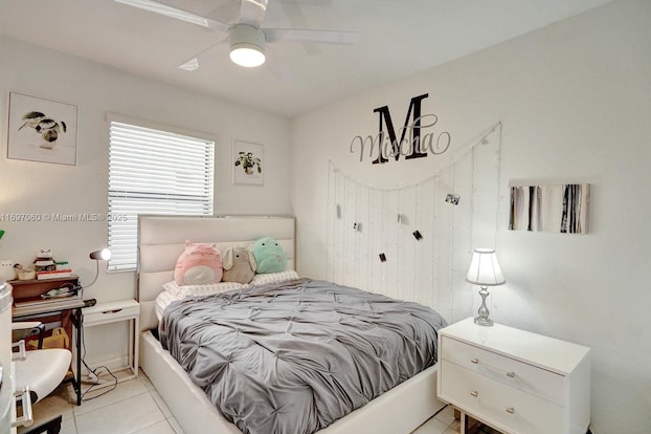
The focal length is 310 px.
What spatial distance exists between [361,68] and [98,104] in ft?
7.52

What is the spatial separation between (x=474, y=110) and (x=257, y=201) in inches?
99.3

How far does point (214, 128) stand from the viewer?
3426mm

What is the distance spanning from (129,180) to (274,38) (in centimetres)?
198

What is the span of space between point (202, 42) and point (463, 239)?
249 centimetres

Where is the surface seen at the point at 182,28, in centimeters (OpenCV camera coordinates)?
(-98, -129, 215)

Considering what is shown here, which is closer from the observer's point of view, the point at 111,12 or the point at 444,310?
the point at 111,12

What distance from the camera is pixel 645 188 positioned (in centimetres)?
170

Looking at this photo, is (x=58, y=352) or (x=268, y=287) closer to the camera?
(x=58, y=352)

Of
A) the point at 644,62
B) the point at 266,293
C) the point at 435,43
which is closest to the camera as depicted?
the point at 644,62

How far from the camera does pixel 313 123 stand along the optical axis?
3.80 m

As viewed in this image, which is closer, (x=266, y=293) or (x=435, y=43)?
(x=435, y=43)

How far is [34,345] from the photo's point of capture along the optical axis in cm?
228

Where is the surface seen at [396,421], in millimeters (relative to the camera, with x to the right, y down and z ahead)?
(410, 1186, 1798)

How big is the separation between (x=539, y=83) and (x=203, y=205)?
3.16 meters

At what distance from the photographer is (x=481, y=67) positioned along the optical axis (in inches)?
92.9

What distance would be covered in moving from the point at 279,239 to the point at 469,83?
255cm

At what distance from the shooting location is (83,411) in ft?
7.05

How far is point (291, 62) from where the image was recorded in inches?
102

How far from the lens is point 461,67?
8.11ft

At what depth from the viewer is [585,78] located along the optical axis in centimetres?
190

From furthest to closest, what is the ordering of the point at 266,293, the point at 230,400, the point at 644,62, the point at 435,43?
the point at 266,293
the point at 435,43
the point at 644,62
the point at 230,400

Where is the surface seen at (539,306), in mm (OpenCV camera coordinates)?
(1418, 592, 2049)
